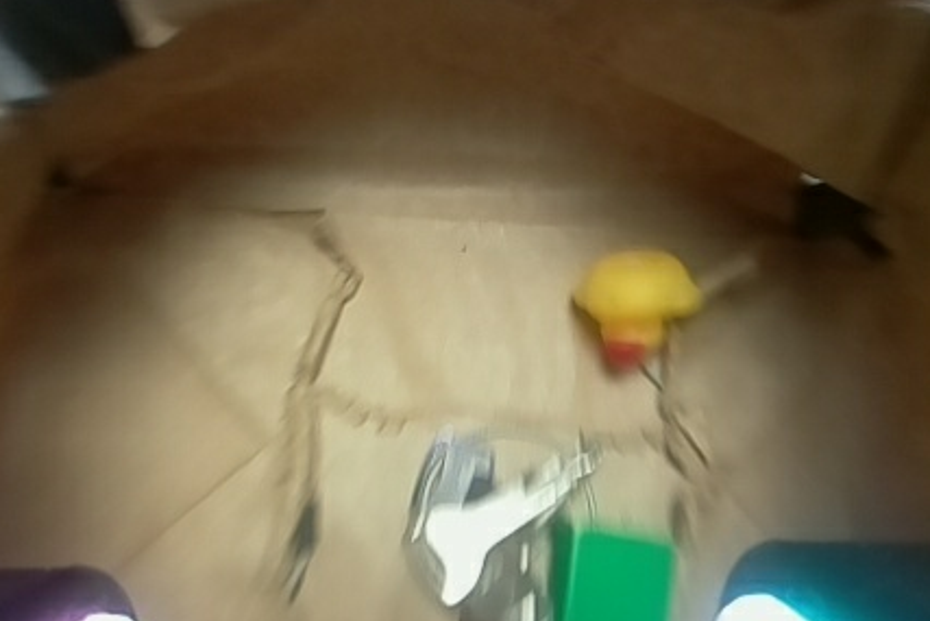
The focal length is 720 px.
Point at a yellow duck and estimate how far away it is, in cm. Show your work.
Position in the image: (632, 293)
Opposite edges: (599, 333), (676, 259)
Size in the image = sqrt((676 - 599)^2 + (333 - 259)^2) = 107 px
True size: about 3.0 cm
Depth = focal length * true size / size in the image = 720 * 3.0 / 107 = 20.2 cm
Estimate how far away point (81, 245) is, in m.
0.222
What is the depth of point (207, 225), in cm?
22.5
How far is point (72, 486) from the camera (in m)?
0.202
